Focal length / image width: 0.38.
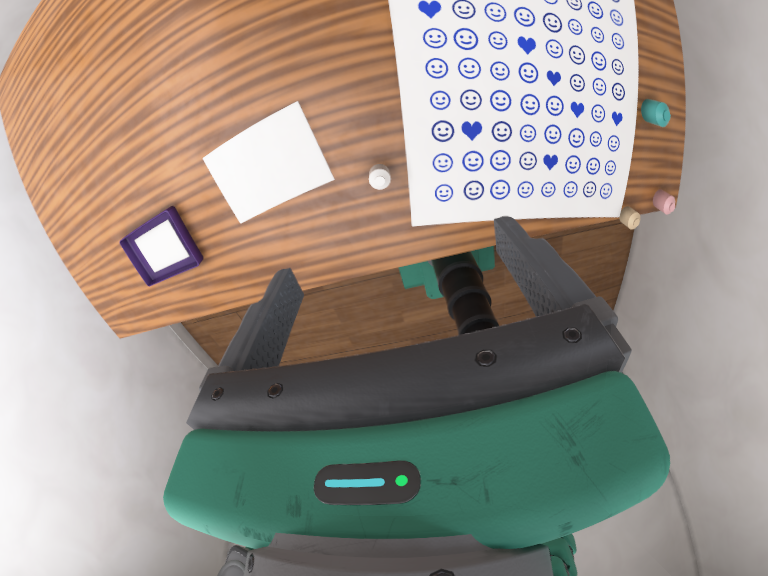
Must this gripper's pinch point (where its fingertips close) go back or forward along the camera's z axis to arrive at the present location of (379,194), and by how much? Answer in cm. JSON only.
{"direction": "forward", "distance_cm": 36.5}

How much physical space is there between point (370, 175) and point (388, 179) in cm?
3.1

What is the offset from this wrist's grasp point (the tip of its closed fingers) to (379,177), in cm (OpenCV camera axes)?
(-1.2, -16.4, 29.7)

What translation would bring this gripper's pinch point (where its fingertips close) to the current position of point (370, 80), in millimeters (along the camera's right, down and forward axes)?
(-26, -322, 238)

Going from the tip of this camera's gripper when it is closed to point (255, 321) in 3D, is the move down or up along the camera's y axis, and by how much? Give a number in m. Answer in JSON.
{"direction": "down", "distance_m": 0.030}

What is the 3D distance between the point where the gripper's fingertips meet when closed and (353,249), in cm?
44.5

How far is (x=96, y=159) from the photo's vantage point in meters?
0.398

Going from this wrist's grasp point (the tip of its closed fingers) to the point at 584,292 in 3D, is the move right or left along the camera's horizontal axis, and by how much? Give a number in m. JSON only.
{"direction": "right", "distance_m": 0.060}

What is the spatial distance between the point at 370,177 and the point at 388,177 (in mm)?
30

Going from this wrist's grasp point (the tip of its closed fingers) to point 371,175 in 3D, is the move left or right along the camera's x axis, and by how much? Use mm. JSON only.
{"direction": "left", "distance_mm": 25}

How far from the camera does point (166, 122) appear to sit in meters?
0.391

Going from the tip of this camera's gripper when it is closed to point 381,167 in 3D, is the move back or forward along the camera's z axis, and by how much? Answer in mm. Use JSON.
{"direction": "forward", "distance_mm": 309}

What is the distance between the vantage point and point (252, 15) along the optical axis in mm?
296

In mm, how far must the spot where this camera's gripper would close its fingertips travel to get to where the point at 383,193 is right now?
397

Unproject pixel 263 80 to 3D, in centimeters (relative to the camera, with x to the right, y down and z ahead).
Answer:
(-20.4, -35.2, 37.5)

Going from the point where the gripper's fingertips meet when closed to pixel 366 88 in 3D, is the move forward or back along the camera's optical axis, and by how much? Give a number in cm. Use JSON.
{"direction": "forward", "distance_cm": 24.7}

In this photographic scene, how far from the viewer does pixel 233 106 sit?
0.397 meters

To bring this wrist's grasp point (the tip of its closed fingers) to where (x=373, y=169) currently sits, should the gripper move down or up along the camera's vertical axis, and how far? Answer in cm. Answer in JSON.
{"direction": "up", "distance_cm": 18.4}

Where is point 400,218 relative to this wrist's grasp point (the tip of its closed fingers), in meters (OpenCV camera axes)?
(0.027, -0.118, 0.396)

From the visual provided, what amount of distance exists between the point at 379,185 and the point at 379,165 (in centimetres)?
4.6
